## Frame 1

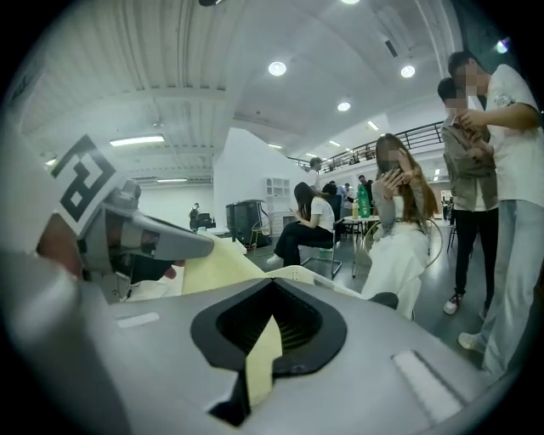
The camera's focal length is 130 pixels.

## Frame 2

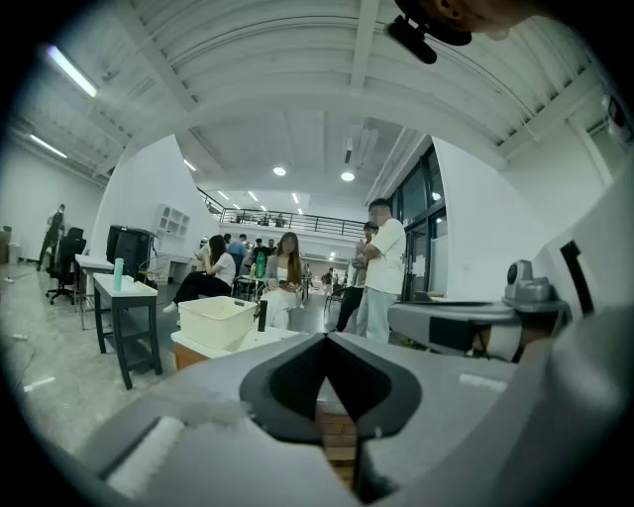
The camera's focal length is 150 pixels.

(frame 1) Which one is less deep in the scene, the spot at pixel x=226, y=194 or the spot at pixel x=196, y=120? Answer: the spot at pixel x=196, y=120
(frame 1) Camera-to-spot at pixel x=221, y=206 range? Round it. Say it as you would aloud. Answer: two hundred ninety-eight centimetres
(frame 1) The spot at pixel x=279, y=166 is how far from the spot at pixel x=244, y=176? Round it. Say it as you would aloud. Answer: one hundred forty centimetres
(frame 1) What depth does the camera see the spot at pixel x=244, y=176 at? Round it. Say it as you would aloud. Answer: three hundred fifty-two centimetres
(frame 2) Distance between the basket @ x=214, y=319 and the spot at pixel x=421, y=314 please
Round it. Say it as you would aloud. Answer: sixty-four centimetres
